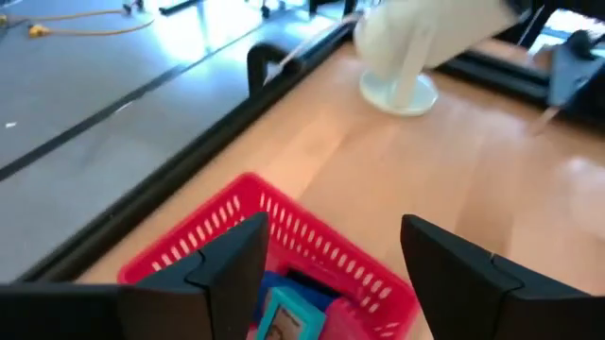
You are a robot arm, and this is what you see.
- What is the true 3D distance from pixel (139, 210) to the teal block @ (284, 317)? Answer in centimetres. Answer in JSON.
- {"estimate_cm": 16.0}
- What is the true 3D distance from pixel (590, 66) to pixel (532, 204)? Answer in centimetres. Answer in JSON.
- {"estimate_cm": 30.6}
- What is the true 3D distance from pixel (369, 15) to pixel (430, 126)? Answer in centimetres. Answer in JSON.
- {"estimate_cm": 15.1}
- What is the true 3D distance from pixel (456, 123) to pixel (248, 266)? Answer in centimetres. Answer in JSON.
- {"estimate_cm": 37.8}
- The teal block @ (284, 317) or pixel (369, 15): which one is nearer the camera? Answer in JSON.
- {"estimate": "teal block @ (284, 317)"}
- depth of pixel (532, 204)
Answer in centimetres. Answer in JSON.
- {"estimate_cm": 31.0}
